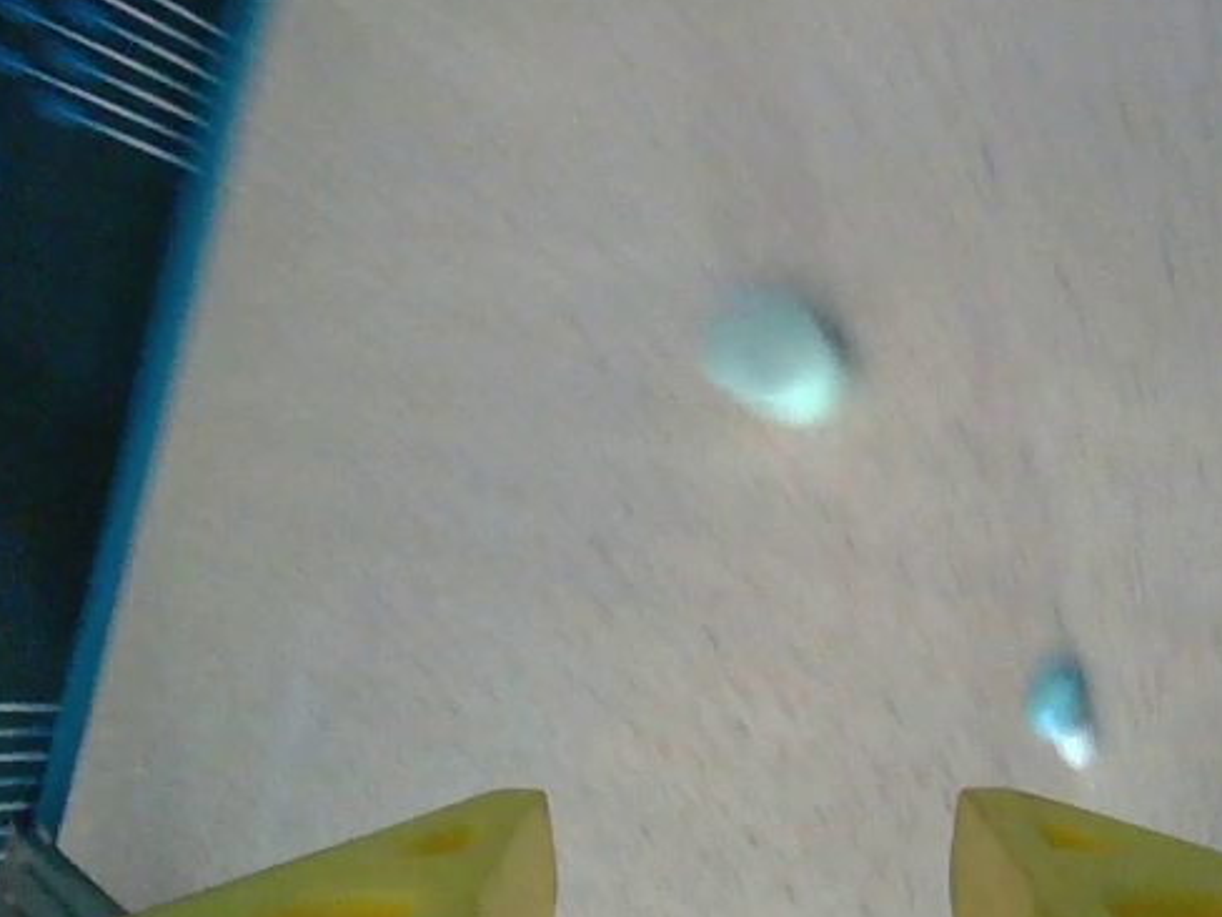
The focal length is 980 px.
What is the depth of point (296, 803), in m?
0.519
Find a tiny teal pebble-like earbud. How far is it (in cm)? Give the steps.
Pixel: (775, 357)
Edges: (711, 321), (845, 388)
Span in the image = sqrt((845 - 711)^2 + (388 - 321)^2) = 150 px
Physical span: about 5.9 cm
Distance = focal length * physical span / span in the image = 980 * 5.9 / 150 = 38.5 cm
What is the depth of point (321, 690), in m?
0.526
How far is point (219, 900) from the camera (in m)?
0.069
